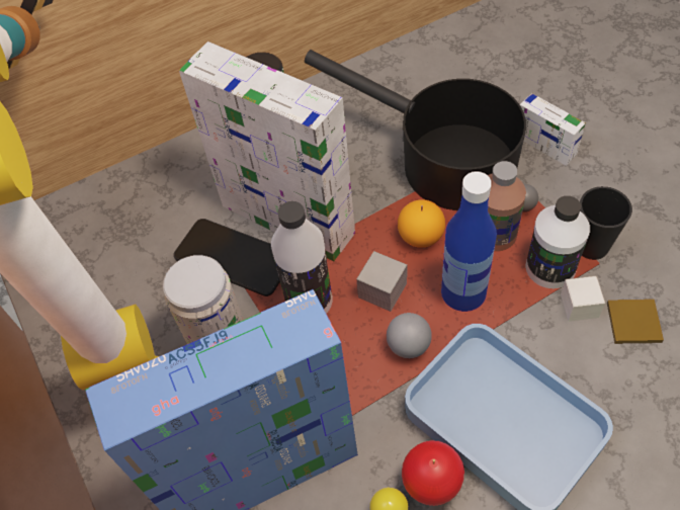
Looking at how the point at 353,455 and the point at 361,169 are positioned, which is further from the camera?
the point at 361,169

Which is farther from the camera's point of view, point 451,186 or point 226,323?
point 451,186

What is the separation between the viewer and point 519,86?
48.77 inches

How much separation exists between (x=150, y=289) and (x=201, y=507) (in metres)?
0.347

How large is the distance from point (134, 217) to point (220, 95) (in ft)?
1.022

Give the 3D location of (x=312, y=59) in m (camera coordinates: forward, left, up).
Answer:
(1.127, 0.040, 0.282)

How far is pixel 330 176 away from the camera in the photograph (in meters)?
0.942

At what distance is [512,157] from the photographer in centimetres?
104.7

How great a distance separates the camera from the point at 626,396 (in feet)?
3.086

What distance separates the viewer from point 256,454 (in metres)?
0.787

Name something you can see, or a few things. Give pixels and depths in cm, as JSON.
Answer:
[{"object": "block", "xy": [582, 299], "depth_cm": 97.3}, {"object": "tray", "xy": [508, 418], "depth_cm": 93.1}, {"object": "box", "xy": [551, 130], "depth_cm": 111.3}, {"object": "bottle", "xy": [506, 203], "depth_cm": 98.5}]

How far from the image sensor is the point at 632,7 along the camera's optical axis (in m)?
1.323

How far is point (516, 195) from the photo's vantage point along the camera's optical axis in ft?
3.231

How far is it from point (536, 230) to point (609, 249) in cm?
13.7

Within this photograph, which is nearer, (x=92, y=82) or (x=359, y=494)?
(x=359, y=494)

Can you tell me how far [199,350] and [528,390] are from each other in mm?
448

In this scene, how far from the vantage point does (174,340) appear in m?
1.028

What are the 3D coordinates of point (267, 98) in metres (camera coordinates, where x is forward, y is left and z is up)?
(0.885, 0.082, 0.176)
